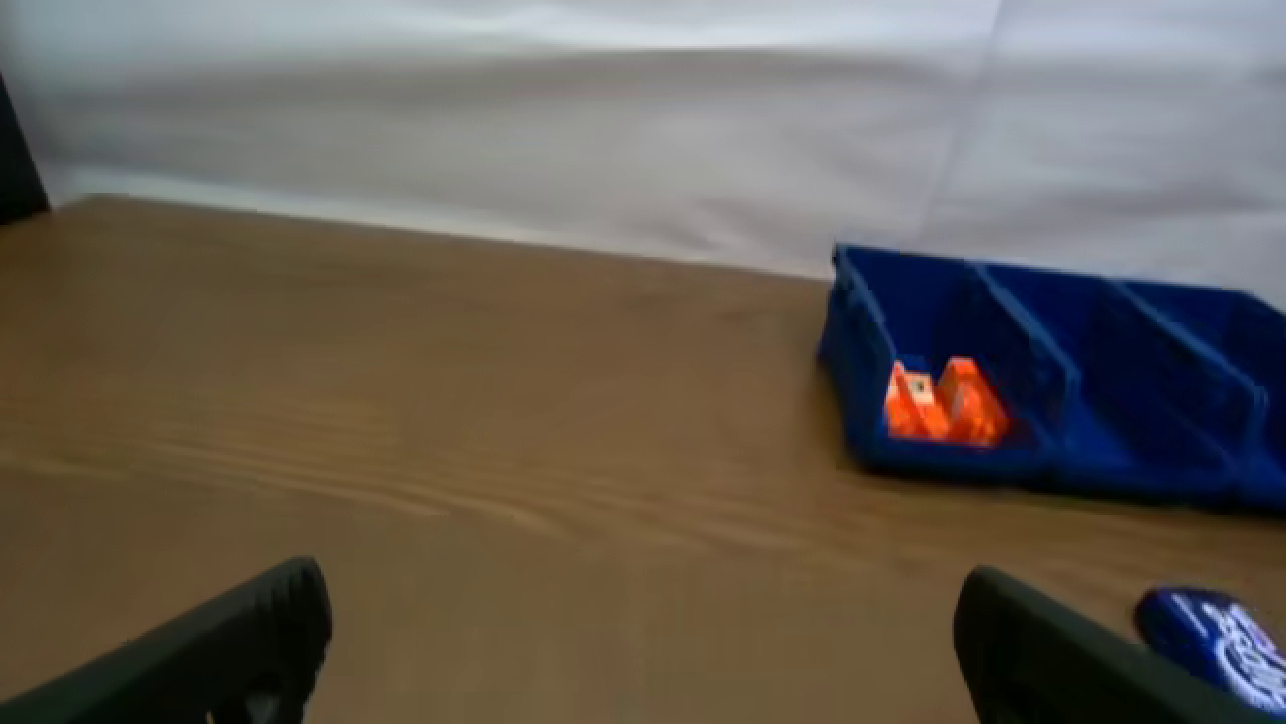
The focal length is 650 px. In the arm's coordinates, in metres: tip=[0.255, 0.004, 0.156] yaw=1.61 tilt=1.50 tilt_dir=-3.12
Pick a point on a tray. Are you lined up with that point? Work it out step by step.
Tray: pixel (1065, 383)
Where the gripper would land, going straight down: below the picture
Error right in the picture ≈ 0.224 m
Error up in the picture ≈ 0.233 m
Picture right, in the arm's axes = (cos(yaw), sin(yaw)) = (cos(1.61), sin(1.61)) = (-0.039, 0.999)
Picture up, in the arm's axes = (-sin(yaw), cos(yaw)) = (-0.999, -0.039)
Move = error right × picture right + error up × picture up = 0.224 × (-0.039, 0.999) + 0.233 × (-0.999, -0.039) = (-0.242, 0.215) m
New position = tip + move = (0.255, 0.004) + (-0.242, 0.215) = (0.013, 0.219) m
Length of the move = √((-0.242)² + 0.215²) = 0.324 m
Lined up (within 0.02 m)? 0.324 ≥ 0.02, so no
